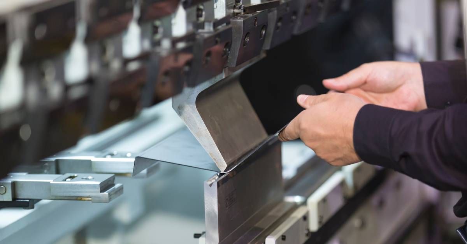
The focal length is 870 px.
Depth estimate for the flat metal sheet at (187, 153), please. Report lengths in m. 1.25
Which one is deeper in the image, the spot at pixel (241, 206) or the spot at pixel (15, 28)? spot at pixel (241, 206)
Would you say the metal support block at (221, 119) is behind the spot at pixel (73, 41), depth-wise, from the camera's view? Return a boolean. true
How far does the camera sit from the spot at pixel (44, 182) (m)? 1.25
